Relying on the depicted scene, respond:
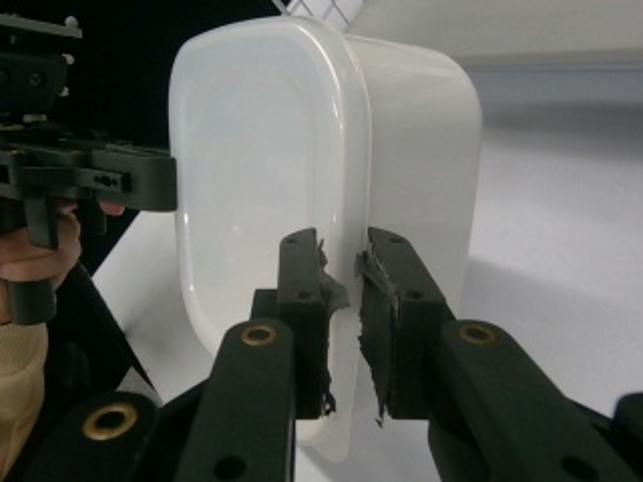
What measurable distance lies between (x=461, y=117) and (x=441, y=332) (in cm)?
9.5

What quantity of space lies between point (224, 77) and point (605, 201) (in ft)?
0.54

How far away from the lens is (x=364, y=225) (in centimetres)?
10.7

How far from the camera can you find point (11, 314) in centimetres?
24.9

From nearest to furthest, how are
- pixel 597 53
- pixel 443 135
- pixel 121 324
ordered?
pixel 443 135, pixel 597 53, pixel 121 324

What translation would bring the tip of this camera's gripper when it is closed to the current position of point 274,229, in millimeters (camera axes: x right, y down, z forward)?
(-21, -12, 37)

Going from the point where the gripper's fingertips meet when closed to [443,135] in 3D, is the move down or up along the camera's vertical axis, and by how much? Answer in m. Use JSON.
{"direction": "up", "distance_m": 0.041}

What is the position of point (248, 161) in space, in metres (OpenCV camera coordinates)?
(-0.026, -0.028, 0.153)

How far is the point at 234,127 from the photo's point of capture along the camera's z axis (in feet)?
0.51

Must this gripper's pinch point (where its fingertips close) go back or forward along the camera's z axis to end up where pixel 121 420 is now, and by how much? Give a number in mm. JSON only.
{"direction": "back", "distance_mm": 58}

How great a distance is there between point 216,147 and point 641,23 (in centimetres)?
20.3

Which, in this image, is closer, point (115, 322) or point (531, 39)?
point (531, 39)

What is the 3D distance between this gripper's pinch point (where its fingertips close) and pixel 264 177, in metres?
0.05

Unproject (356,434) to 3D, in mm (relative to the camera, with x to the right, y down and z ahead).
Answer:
(16, 91, 206)

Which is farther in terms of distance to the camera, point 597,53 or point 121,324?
point 121,324

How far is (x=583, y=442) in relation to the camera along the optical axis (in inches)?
1.93

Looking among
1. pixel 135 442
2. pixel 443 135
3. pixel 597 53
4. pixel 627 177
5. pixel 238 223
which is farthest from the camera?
pixel 597 53

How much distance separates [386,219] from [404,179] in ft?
0.04

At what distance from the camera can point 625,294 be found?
169 millimetres

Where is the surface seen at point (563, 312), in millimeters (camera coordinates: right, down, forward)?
(97, 29, 179)

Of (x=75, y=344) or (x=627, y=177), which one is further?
(x=75, y=344)

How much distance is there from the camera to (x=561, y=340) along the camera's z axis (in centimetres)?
17.4

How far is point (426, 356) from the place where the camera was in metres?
0.08

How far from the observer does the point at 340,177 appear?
0.10 m

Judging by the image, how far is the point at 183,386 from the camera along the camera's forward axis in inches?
11.70

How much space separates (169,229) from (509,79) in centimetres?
31.5
